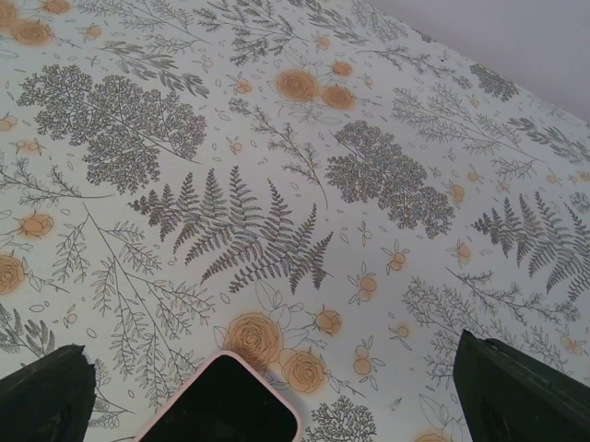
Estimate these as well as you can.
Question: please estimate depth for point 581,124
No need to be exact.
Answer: 44 cm

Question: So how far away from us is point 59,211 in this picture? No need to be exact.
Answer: 28 cm

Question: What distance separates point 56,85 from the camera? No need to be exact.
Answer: 32 cm

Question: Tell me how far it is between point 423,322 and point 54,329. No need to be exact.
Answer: 26 cm

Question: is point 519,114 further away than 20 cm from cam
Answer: Yep

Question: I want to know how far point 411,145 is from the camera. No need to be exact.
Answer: 38 cm

